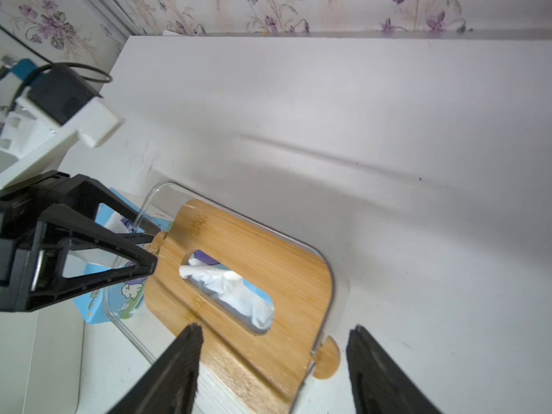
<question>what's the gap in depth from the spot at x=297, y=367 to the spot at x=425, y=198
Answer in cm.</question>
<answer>Roughly 8.1 cm.</answer>
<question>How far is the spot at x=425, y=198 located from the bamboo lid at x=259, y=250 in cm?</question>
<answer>Roughly 16.7 cm.</answer>
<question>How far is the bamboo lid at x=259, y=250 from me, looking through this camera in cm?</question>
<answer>Roughly 17.9 cm.</answer>
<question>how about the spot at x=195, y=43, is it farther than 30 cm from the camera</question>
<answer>Yep.</answer>
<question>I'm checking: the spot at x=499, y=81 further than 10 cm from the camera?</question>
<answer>Yep.</answer>
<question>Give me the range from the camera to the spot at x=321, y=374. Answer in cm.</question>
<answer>Roughly 15.1 cm.</answer>
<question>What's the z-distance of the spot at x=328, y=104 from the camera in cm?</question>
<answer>Roughly 29.5 cm.</answer>
